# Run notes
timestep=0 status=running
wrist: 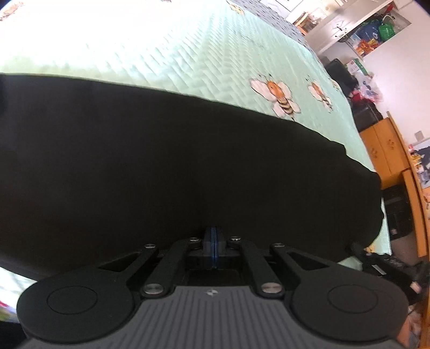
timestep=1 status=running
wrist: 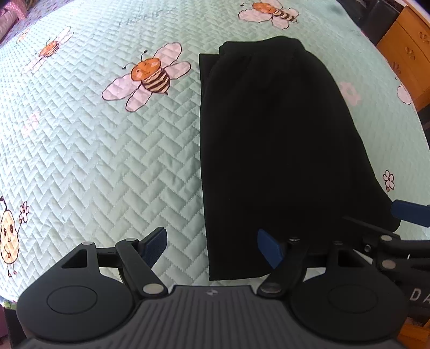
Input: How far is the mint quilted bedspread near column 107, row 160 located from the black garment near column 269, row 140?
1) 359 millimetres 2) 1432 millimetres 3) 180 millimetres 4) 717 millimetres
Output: 3) 180 millimetres
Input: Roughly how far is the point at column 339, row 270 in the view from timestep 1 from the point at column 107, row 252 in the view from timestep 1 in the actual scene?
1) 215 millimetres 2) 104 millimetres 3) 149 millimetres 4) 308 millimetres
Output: 2) 104 millimetres
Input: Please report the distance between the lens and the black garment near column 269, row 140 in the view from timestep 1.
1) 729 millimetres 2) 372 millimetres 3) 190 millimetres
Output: 3) 190 millimetres
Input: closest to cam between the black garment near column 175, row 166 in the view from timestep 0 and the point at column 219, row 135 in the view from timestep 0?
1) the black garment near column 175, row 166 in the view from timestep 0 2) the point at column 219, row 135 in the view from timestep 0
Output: 1) the black garment near column 175, row 166 in the view from timestep 0
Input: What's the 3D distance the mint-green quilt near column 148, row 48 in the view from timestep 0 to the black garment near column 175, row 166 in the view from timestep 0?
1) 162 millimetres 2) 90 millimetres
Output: 1) 162 millimetres
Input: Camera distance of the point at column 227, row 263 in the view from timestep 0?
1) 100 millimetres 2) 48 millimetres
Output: 1) 100 millimetres
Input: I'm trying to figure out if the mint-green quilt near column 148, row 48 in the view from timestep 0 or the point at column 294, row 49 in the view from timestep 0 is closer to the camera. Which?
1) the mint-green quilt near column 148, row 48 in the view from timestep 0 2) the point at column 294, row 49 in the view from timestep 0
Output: 1) the mint-green quilt near column 148, row 48 in the view from timestep 0
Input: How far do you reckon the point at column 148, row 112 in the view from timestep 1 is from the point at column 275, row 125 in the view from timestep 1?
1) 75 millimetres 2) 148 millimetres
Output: 2) 148 millimetres
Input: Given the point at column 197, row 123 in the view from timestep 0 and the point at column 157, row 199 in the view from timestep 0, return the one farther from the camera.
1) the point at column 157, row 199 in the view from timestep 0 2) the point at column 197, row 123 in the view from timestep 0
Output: 2) the point at column 197, row 123 in the view from timestep 0
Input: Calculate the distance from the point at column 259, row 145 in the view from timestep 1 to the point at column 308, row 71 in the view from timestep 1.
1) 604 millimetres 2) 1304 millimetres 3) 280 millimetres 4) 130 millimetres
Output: 4) 130 millimetres
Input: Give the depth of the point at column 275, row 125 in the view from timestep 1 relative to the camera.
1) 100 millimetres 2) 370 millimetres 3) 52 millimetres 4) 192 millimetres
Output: 4) 192 millimetres
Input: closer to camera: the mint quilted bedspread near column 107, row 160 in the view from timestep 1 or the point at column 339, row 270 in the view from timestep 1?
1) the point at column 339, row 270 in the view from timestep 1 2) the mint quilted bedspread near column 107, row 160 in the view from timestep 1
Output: 1) the point at column 339, row 270 in the view from timestep 1
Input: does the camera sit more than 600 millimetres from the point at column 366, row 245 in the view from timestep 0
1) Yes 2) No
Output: 2) No
